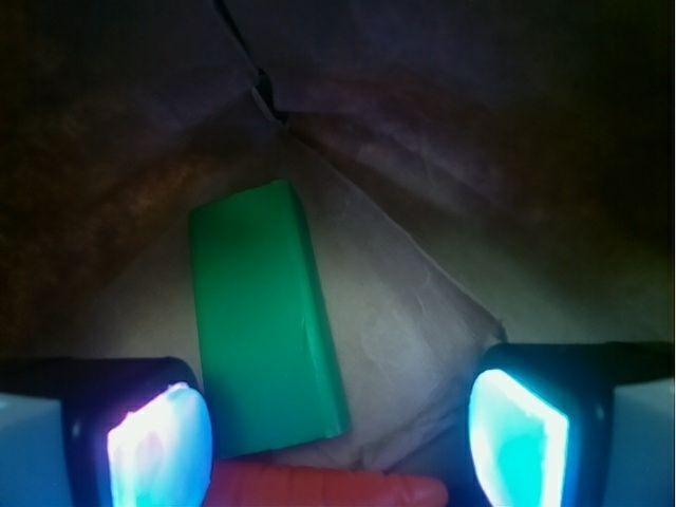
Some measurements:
max dimension of the green block (cm): 5.9
true width of the green block (cm): 3.0
distance camera to the orange carrot (cm): 6.6
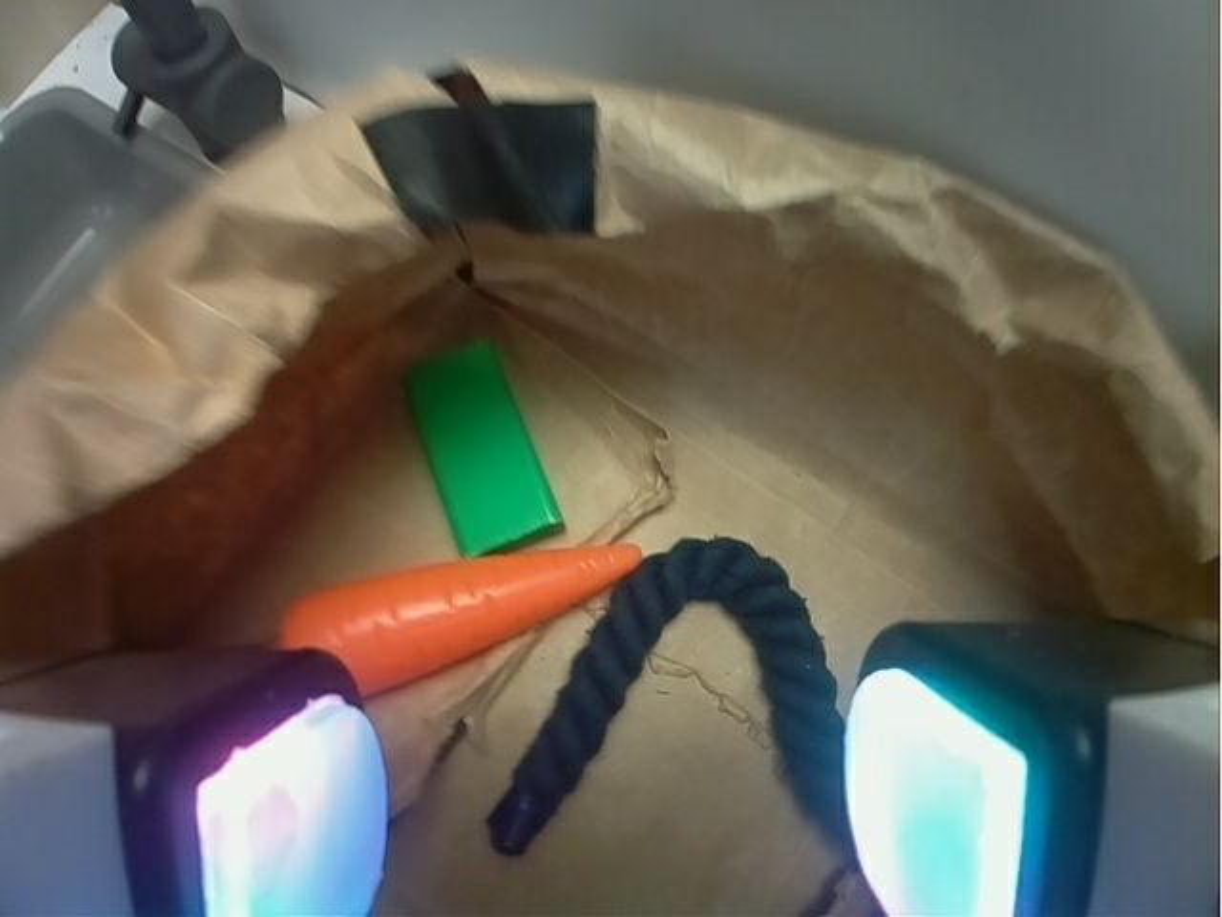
distance camera to the orange carrot (cm): 15.7
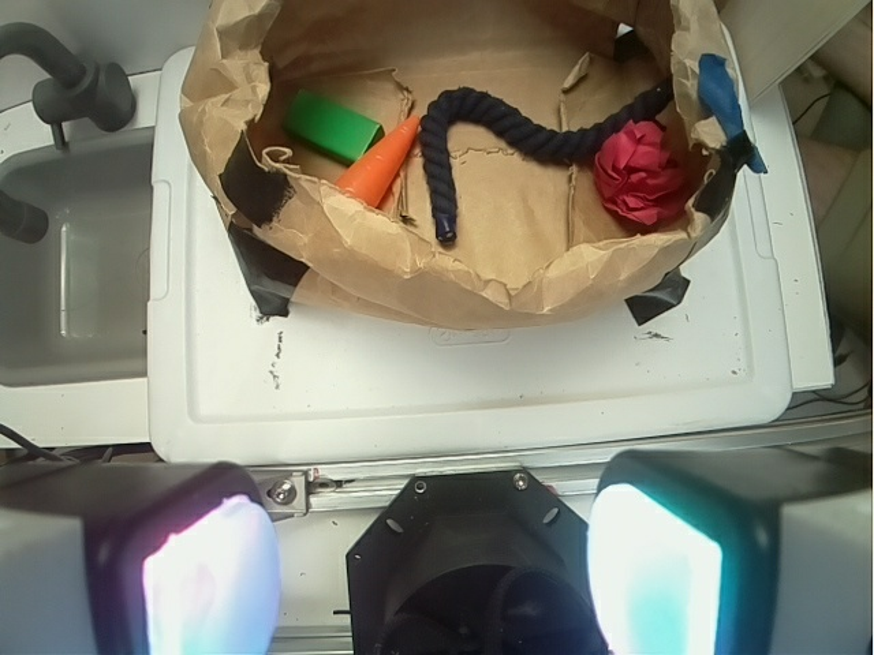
distance camera to the green block (cm): 28.2
